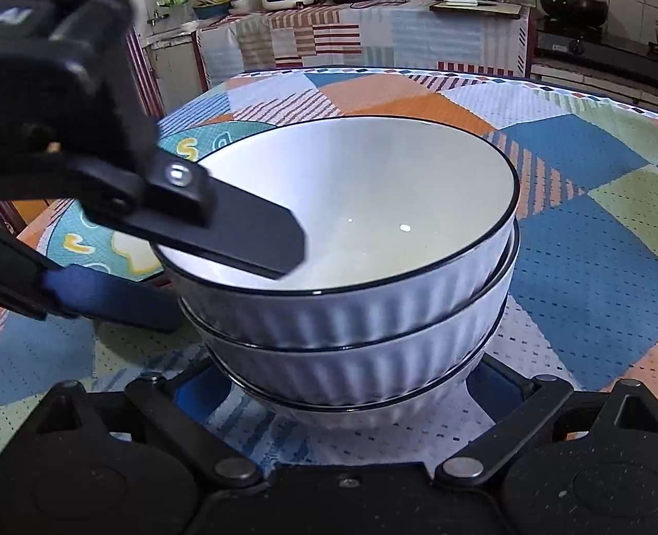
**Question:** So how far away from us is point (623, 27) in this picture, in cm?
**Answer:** 93

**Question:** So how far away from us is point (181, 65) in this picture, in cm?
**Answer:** 156

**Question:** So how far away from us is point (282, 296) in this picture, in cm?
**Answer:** 8

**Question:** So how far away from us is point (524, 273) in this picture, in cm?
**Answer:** 20

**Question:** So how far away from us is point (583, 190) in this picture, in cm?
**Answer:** 25

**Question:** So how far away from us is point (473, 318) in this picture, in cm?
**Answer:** 9

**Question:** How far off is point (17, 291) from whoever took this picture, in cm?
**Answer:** 10

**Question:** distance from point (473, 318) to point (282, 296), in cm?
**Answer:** 4

